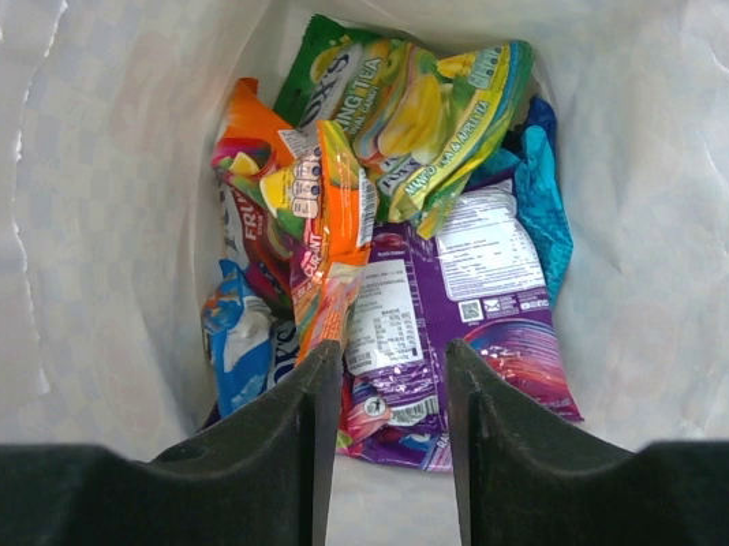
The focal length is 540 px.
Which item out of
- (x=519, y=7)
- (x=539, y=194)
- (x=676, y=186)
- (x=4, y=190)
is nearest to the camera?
(x=4, y=190)

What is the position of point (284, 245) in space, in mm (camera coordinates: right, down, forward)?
(-44, -15, 300)

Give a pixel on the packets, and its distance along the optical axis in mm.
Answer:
(415,216), 283 mm

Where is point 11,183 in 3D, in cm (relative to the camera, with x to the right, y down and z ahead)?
(-9.8, -2.5, 15.5)

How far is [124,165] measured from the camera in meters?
0.222

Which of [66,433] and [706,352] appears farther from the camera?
[706,352]

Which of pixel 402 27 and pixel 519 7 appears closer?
pixel 519 7

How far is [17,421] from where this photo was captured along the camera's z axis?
0.143 m

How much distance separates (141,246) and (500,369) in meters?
0.185

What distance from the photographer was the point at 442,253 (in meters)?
0.299

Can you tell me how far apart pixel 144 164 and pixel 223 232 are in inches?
3.82

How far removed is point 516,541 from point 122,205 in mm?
209

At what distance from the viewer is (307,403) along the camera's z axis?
0.098 meters

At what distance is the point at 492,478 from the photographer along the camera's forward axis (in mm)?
72

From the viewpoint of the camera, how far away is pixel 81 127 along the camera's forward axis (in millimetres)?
184

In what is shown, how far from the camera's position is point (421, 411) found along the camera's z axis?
280 mm

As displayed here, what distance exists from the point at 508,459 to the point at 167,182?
24.0 cm

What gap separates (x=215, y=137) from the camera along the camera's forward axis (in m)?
0.313
